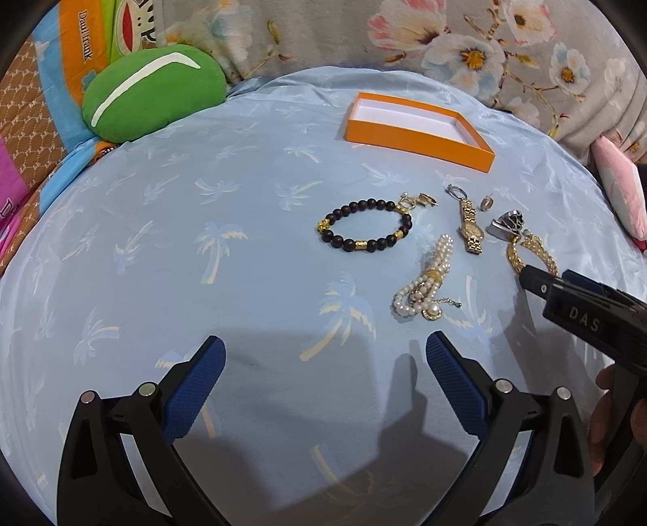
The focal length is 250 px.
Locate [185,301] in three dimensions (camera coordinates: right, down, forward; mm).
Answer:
(-86, 24, 137)

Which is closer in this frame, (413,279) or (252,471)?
(252,471)

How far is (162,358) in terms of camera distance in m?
0.112

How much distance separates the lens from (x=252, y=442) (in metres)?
0.090

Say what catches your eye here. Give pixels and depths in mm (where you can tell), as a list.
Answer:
- pearl bracelet (422, 283)
- green cushion (152, 90): 323 mm

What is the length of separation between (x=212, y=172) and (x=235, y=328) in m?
0.185

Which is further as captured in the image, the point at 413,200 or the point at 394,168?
the point at 394,168

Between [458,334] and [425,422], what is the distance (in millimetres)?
57

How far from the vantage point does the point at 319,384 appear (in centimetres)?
11.1

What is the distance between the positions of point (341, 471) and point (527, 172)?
488 mm

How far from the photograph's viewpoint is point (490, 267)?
16.3cm

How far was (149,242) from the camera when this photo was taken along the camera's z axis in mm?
168

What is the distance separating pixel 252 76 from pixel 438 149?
512mm

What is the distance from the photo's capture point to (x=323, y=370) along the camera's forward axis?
0.116m

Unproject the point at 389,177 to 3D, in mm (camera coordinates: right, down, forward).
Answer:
(67, -87, 238)

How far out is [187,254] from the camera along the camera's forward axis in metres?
0.161

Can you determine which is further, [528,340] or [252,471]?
[528,340]

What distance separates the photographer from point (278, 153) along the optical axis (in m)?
0.267
